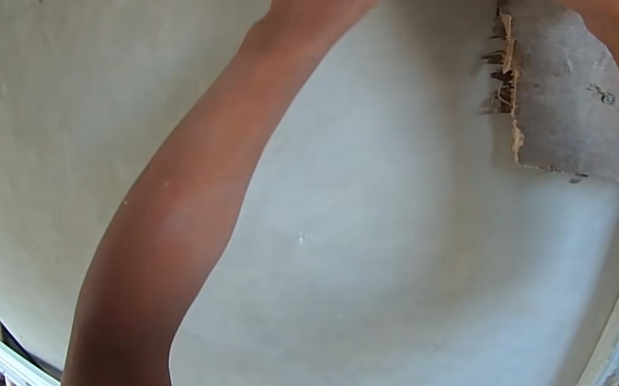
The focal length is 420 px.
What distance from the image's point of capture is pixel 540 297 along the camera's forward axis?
15.22 inches

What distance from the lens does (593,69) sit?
0.749 feet

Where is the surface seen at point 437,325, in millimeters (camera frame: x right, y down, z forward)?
(143, 158, 458)

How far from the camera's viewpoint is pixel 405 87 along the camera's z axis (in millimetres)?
308

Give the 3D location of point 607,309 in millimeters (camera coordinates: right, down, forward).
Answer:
(327, 142, 375)

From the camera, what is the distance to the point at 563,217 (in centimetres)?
32.3

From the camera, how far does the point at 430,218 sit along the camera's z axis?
0.369 metres

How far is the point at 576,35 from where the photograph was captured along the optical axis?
8.76 inches

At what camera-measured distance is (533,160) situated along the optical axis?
0.292 m

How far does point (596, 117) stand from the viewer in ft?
0.802

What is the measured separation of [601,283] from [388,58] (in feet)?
1.052

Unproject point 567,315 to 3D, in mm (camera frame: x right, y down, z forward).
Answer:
(279, 144, 390)

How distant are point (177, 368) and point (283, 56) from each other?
0.715 metres

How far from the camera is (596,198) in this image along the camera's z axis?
11.92 inches
